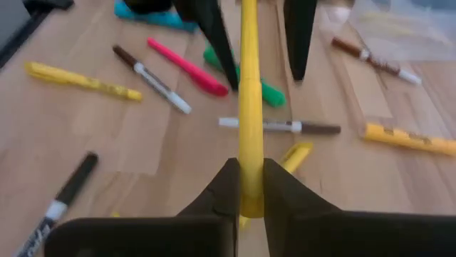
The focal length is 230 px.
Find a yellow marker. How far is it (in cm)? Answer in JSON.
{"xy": [53, 74], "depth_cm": 24.9}
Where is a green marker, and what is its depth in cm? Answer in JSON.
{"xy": [274, 98], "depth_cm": 26.5}
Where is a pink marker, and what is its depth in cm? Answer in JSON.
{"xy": [208, 83], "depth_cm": 26.9}
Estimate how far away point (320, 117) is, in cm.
27.4
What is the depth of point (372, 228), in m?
0.04
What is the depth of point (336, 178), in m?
0.23
